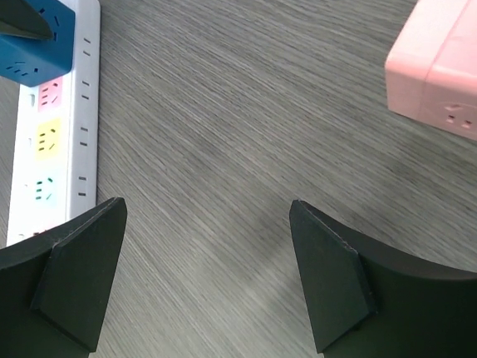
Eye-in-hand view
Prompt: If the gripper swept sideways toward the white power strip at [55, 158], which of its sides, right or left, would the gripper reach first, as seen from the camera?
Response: right

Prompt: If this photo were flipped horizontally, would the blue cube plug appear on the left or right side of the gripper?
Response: right

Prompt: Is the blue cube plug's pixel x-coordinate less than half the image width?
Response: yes

